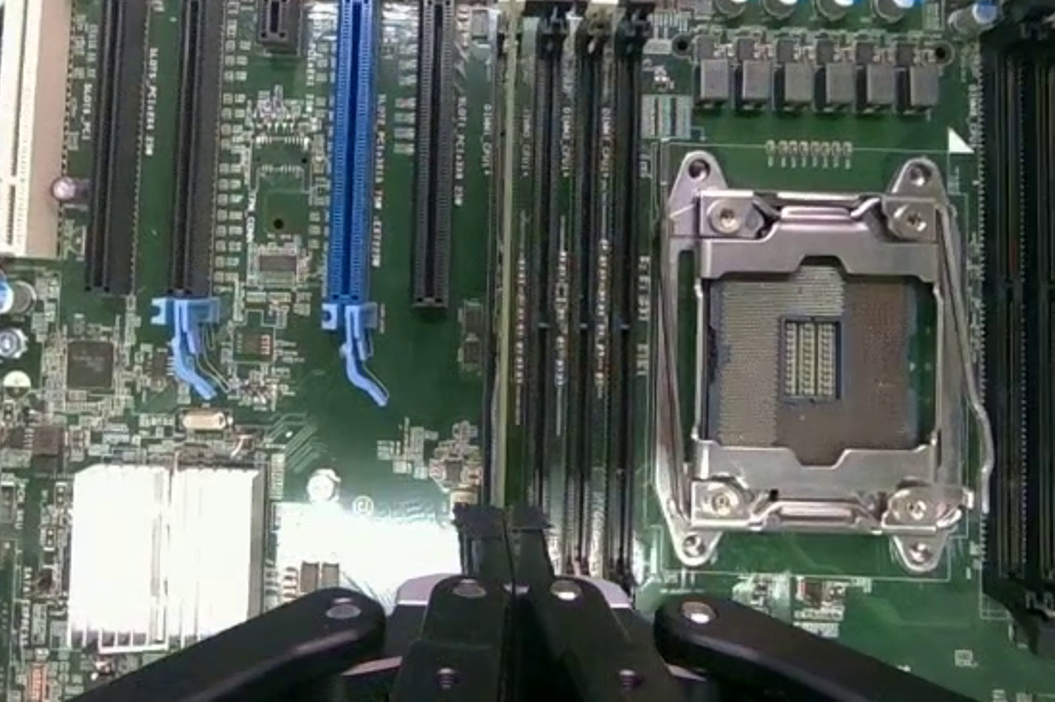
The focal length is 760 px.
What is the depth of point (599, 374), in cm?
19.0
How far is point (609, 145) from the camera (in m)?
0.194
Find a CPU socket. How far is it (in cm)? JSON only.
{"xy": [809, 354], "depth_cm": 18.9}
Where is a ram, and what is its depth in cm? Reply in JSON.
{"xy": [505, 260], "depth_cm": 19.3}
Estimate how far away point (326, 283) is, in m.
0.190
